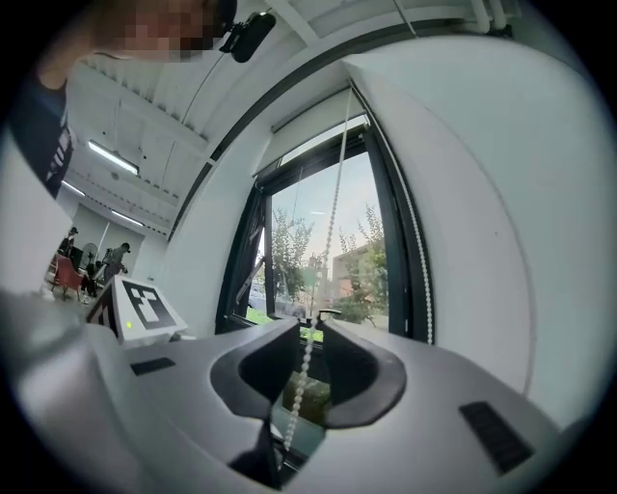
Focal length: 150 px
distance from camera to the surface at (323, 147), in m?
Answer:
0.578 metres
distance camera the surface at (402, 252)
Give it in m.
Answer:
0.282 metres
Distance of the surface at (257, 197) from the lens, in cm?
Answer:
81.7 centimetres
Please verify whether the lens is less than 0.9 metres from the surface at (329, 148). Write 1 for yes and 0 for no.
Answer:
1
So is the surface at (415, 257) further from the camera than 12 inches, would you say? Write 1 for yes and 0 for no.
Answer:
0
